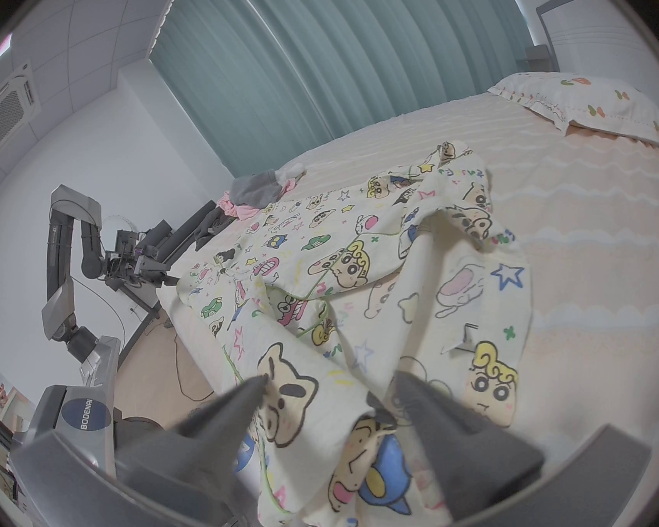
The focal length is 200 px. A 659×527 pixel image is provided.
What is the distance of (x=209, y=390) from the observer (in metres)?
0.732

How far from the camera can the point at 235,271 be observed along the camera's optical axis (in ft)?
1.056

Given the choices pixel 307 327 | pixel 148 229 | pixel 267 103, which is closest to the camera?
pixel 307 327

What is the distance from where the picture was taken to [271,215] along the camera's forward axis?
1.639 ft

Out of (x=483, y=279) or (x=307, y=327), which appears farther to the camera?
(x=307, y=327)

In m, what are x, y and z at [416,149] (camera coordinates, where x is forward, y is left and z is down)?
(0.398, -0.195, -0.258)

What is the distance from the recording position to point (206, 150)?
2.183 meters

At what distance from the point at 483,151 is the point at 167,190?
2.909 metres

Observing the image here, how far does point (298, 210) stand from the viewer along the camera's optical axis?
1.430 feet

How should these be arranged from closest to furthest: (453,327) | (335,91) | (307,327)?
(453,327)
(307,327)
(335,91)

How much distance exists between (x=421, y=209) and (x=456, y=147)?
23.0 centimetres

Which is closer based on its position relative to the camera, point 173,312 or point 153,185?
point 173,312

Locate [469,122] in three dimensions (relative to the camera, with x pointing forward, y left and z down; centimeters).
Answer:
(40.0, -37.1, -37.8)

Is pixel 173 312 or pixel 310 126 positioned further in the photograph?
pixel 310 126

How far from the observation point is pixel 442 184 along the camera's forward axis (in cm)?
20.0

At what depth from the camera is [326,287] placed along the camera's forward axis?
0.182 m

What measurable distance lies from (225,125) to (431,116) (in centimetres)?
223.0

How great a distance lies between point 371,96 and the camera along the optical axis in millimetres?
1200

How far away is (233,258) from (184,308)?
16.6 centimetres

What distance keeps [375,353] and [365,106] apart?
1711 millimetres

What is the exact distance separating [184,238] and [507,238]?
9.065ft

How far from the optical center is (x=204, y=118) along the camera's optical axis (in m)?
1.864

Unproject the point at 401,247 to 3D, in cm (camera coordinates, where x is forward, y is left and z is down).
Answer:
(16.6, -6.2, -1.4)
